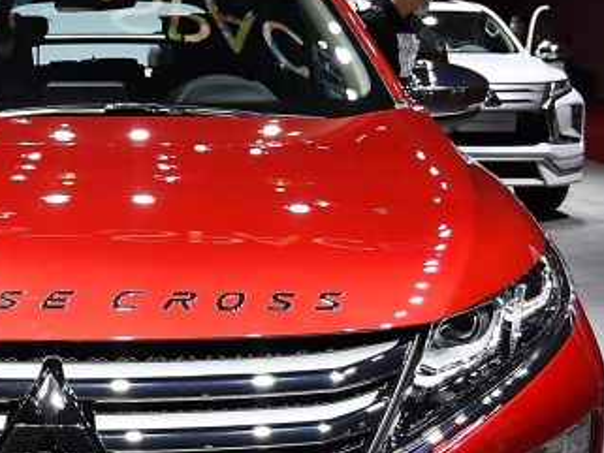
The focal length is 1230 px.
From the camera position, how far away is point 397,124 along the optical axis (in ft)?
7.74

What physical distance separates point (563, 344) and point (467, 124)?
603 centimetres

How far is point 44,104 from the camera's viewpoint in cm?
245

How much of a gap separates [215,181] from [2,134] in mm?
474

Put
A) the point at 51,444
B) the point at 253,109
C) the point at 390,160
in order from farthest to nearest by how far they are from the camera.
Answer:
the point at 253,109, the point at 390,160, the point at 51,444

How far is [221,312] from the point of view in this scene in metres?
1.49

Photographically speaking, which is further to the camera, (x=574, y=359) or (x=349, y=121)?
(x=349, y=121)

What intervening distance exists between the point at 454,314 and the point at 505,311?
4.8 inches

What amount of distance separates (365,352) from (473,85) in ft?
4.83

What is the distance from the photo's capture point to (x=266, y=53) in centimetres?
272

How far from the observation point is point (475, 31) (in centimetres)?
893

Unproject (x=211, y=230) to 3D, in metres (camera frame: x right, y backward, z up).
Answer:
(-0.12, -1.68, -0.01)

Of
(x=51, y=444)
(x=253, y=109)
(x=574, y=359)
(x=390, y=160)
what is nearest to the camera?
(x=51, y=444)

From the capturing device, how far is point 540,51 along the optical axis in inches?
331

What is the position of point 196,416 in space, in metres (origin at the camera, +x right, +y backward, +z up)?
(-0.12, -1.45, -0.23)

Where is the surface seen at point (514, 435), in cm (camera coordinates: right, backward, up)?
(27, -159, -26)

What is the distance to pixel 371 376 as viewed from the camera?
4.96 ft

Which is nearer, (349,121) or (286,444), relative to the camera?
(286,444)

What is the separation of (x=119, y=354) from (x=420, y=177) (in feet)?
2.37

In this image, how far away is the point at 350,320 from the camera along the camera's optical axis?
1.52 metres

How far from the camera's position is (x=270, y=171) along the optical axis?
77.0 inches

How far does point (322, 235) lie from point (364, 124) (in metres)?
0.69

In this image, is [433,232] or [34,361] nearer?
[34,361]
